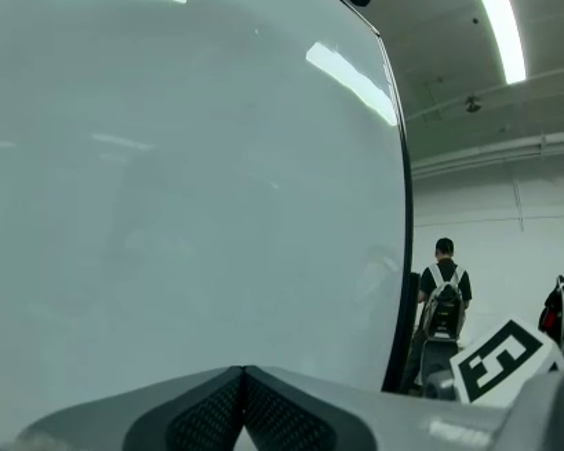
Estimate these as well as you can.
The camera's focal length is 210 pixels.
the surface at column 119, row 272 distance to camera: 3.5 inches
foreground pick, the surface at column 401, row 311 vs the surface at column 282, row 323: The surface at column 282, row 323
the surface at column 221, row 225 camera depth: 5.1 inches
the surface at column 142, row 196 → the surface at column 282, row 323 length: 5.2 inches
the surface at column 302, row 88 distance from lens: 7.8 inches
